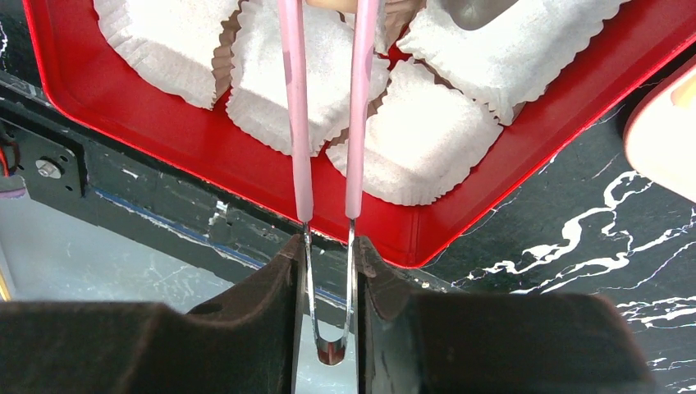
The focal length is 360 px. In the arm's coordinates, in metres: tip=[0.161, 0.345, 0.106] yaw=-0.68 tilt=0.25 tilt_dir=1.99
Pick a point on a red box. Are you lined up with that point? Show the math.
Red box: at (164, 139)
Going straight down, the gripper lands at: (364, 136)
Error right in the picture ≈ -0.095 m
Error up in the picture ≈ 0.014 m
Picture right, in the arm's axes = (cos(yaw), sin(yaw)) = (cos(-0.68), sin(-0.68)) = (0.778, -0.629)
Picture up, in the arm's axes = (-sin(yaw), cos(yaw)) = (0.629, 0.778)
Move = error right × picture right + error up × picture up = -0.095 × (0.778, -0.629) + 0.014 × (0.629, 0.778) = (-0.065, 0.071) m
Target = tip + move = (0.161, 0.345) + (-0.065, 0.071) = (0.096, 0.416) m
Length of the move = √((-0.065)² + 0.071²) = 0.096 m
Lined up (within 0.02 m)? 0.096 ≥ 0.02, so no
